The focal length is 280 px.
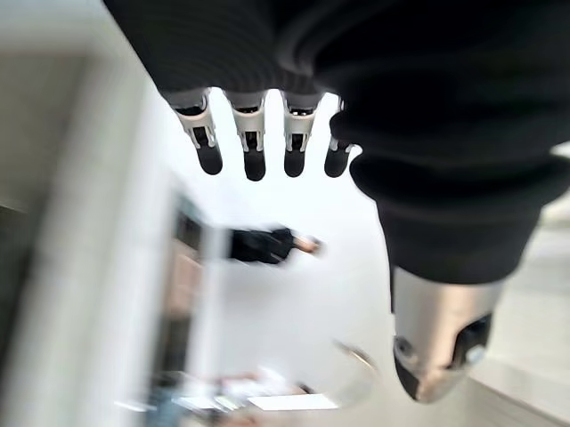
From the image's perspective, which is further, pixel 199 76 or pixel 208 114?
pixel 208 114

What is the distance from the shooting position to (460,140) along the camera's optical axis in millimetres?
55

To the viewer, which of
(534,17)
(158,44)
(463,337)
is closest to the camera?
(534,17)

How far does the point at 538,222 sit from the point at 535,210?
0.013 metres

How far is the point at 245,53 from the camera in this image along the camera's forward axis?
0.073m

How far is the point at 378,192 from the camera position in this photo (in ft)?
0.252

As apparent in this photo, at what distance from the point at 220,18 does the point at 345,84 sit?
33mm

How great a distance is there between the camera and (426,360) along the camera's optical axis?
0.121 m

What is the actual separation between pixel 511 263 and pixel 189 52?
106mm

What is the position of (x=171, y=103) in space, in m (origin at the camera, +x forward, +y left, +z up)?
(0.112, 0.048, 0.050)

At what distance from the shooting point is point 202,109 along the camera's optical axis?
126 mm

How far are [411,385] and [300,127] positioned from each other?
150 millimetres

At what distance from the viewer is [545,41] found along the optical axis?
0.046 meters

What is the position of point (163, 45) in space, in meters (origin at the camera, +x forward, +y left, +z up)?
(0.073, 0.033, 0.048)

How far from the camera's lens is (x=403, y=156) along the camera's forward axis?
6.5cm

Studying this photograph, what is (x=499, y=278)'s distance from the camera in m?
0.081

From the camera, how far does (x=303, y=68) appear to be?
0.240 feet

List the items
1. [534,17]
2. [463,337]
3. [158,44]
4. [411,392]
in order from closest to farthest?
[534,17]
[158,44]
[463,337]
[411,392]

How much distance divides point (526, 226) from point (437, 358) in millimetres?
69

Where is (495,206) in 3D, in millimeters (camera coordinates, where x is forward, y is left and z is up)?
(63, -46, 5)

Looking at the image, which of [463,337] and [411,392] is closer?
[463,337]

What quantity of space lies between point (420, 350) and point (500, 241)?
0.065 m

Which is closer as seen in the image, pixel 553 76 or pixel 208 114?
pixel 553 76
